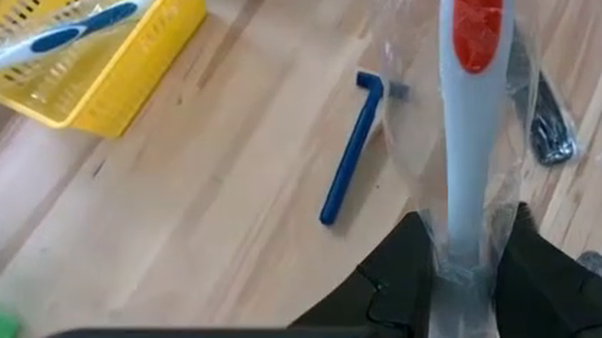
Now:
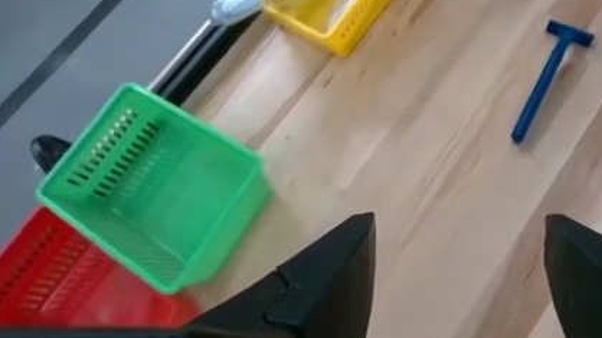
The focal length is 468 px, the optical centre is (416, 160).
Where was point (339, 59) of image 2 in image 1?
[110, 140]
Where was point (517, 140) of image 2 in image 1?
[327, 222]
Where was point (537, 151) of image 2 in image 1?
[354, 231]
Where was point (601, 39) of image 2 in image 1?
[417, 90]
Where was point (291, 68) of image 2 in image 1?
[49, 156]
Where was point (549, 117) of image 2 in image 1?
[365, 188]
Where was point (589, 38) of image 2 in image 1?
[403, 90]
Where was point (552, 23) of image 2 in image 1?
[361, 75]
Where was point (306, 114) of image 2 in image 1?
[69, 215]
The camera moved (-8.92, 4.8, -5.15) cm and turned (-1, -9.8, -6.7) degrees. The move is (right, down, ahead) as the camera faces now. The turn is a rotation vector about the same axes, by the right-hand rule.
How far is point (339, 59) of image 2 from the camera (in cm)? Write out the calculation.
In image 1: (110, 140)
Lens distortion: small
Corrected for the turn = (110, 140) rotated by (1, 9.8, 6.7) degrees = (218, 106)
Parallax in x = 218 - 339 = -121 px
Pixels from centre = 218 - 416 = -198 px
Depth = (focal length * move right - pixels from centre * move ahead) / parallax = (468 * (-8.92) - (-198) * (-5.15)) / (-121) = (-4174.56 - 1019.7) / (-121) = -5194.26 / (-121) = 42.9 cm
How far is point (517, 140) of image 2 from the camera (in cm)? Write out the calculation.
In image 1: (327, 222)
Lens distortion: small
Corrected for the turn = (327, 222) rotated by (1, 9.8, 6.7) degrees = (402, 207)
Parallax in x = 402 - 517 = -115 px
Pixels from centre = 402 - 416 = -14 px
Depth = (focal length * move right - pixels from centre * move ahead) / parallax = (468 * (-8.92) - (-14) * (-5.15)) / (-115) = (-4174.56 - 72.1) / (-115) = -4246.66 / (-115) = 36.9 cm
